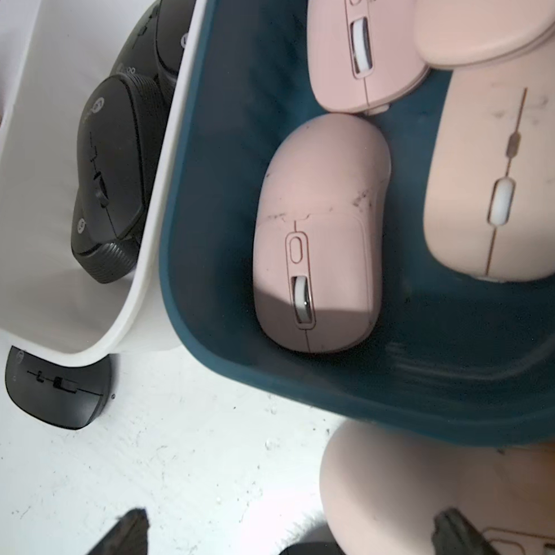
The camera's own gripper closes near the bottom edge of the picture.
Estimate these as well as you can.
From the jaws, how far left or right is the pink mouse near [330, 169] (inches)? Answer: 0.6 in to the right
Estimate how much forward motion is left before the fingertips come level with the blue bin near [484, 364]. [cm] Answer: Approximately 6.1 cm
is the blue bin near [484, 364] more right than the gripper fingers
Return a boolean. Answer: True
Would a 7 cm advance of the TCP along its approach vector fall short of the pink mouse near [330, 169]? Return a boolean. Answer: True
